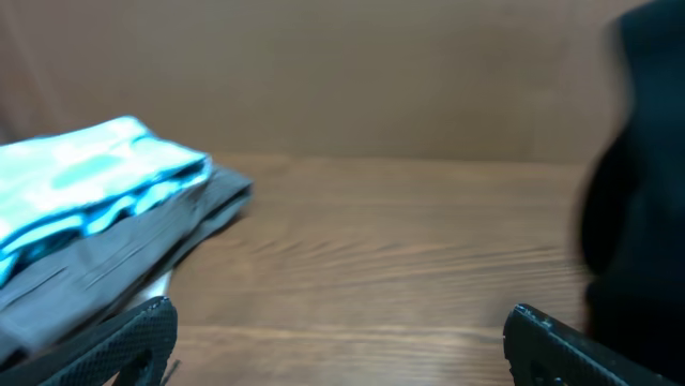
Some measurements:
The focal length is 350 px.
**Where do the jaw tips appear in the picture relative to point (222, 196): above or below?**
The jaw tips appear below point (222, 196) in the picture.

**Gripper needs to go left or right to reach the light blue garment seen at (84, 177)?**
My answer: left.

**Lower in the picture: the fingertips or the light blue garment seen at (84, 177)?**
The fingertips are lower in the picture.

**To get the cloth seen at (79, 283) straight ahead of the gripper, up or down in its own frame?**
In the end effector's frame, pointing straight at the cloth seen at (79, 283) requires the gripper to move down.

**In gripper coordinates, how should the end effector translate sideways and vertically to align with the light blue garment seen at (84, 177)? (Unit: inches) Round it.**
Move 9 inches to the left and 2 inches down.

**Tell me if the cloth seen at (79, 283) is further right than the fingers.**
Nope.

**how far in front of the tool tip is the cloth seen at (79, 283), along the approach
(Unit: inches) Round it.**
The cloth seen at (79, 283) is 5 inches ahead.

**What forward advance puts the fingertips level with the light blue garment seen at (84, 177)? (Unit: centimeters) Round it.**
Approximately 22 centimeters.

